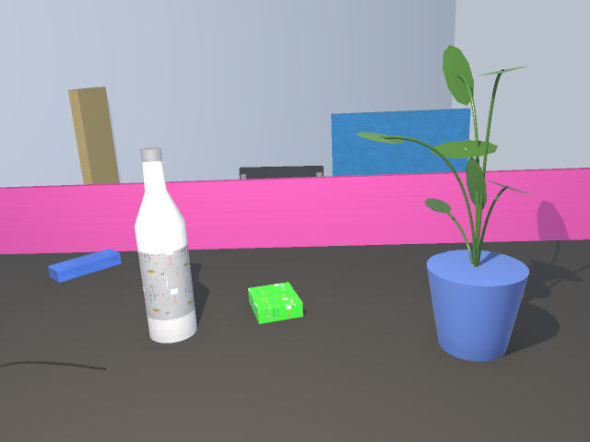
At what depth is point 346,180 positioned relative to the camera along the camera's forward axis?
1.36 m

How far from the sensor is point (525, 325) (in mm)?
812

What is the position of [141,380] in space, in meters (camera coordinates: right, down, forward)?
(-0.213, 0.222, 0.714)

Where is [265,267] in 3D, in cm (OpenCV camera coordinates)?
(-6.4, 9.9, 109.7)

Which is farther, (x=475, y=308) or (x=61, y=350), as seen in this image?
(x=61, y=350)

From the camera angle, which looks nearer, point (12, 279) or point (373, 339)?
point (373, 339)

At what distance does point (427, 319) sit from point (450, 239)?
0.59 metres

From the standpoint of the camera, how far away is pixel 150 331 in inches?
32.26

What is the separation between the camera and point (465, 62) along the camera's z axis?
747mm

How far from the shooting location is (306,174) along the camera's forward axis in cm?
253.5

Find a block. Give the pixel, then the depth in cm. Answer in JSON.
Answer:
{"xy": [84, 265], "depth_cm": 109.8}

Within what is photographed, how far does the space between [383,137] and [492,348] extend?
334 mm

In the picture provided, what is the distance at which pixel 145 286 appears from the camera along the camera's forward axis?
795 mm

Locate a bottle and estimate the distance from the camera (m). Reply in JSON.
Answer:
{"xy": [163, 257], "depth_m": 0.769}

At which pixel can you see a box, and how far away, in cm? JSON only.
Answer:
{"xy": [275, 303], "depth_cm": 86.5}

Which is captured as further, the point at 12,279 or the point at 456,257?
the point at 12,279

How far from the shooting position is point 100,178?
8.891 feet

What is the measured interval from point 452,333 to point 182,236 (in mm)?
419

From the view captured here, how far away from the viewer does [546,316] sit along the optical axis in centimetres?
83.7

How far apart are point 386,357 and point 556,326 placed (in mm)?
285
